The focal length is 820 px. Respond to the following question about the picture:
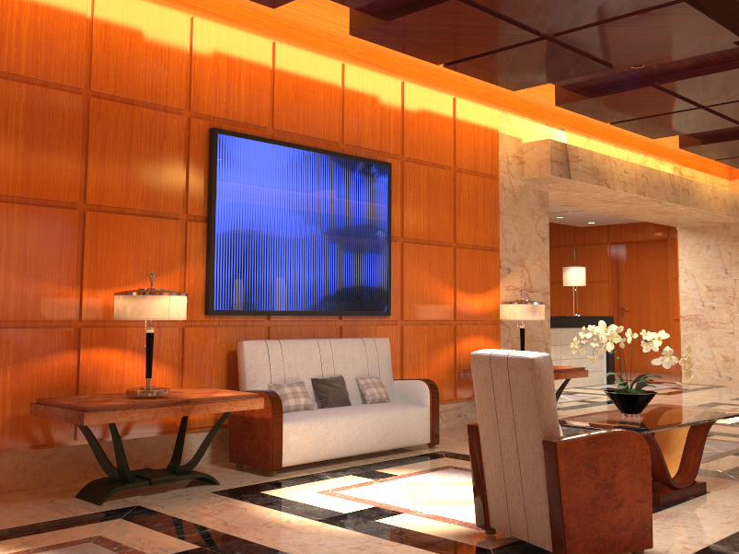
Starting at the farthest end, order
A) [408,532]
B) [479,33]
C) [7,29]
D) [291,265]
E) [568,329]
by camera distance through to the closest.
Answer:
[568,329], [291,265], [479,33], [7,29], [408,532]

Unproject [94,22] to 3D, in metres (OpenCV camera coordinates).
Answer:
(-1.93, -1.79, 5.72)

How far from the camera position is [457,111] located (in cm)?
855

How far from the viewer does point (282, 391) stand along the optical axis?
20.6 feet

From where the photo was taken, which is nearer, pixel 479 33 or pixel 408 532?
pixel 408 532

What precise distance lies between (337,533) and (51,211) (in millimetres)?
2877

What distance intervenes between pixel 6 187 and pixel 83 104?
2.65 feet

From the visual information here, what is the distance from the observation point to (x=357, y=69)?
7517mm

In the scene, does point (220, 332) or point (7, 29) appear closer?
point (7, 29)

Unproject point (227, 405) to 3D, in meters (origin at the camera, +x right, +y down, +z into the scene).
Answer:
(-0.92, 0.83, 5.37)

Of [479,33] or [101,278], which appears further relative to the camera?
[479,33]

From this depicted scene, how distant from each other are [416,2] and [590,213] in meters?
9.25

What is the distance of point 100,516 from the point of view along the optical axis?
469 cm

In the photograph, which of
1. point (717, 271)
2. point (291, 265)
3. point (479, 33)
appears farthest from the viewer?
point (717, 271)

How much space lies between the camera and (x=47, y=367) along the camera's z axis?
17.9 feet

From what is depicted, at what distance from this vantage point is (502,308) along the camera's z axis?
8183 mm

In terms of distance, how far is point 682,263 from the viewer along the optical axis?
565 inches

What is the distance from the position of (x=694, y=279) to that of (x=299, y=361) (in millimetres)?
9877

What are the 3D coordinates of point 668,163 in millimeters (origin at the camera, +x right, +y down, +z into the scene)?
(4526, -1719, 12149)

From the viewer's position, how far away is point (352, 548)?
4039 mm

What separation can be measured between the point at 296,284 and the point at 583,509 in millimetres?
3678

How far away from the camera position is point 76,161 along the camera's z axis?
561 cm

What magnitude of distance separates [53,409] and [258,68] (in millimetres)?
3208
